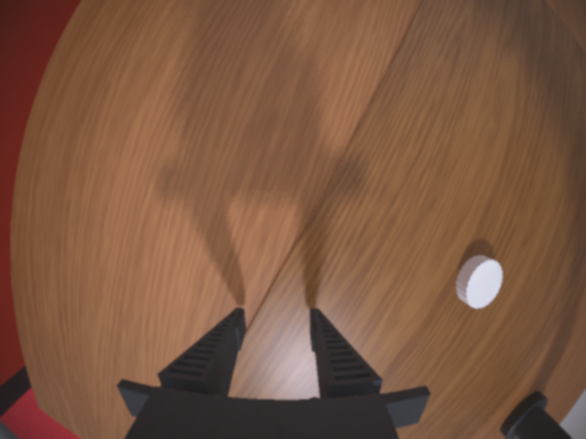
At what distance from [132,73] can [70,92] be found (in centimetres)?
6.7

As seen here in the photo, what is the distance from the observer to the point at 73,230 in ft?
0.531

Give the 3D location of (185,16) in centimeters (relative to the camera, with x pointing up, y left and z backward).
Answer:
(14.9, 7.8, -14.3)

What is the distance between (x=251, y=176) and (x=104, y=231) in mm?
120

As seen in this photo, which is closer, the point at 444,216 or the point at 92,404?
the point at 444,216

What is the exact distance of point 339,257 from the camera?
0.551ft

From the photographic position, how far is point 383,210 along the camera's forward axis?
16.5 cm

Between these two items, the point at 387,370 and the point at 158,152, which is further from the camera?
the point at 387,370

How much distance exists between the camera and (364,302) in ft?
0.569

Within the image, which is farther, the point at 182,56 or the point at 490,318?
the point at 490,318

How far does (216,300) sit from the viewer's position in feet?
0.567

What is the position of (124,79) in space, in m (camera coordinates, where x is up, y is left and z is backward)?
(0.103, 0.124, -0.148)

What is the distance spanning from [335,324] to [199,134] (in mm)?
158

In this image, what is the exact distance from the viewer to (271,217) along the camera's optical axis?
0.166 metres

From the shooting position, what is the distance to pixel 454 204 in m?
0.166

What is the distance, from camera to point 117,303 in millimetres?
171

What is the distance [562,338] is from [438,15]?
42.6 centimetres

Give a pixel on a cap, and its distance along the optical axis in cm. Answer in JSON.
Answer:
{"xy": [478, 281], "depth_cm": 16.0}
